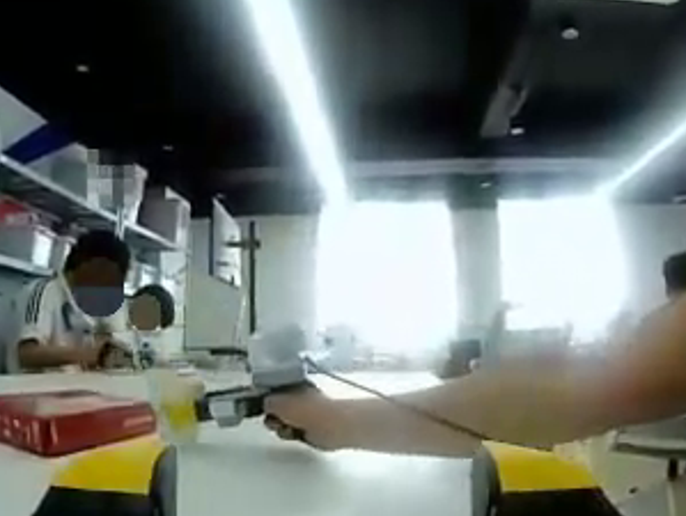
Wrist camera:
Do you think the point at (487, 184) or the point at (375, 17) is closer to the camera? The point at (375, 17).
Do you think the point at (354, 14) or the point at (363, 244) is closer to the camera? The point at (354, 14).
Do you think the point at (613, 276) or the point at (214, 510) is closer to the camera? The point at (214, 510).
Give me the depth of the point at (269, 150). 4.60 m.
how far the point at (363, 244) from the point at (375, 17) 2.71 m.
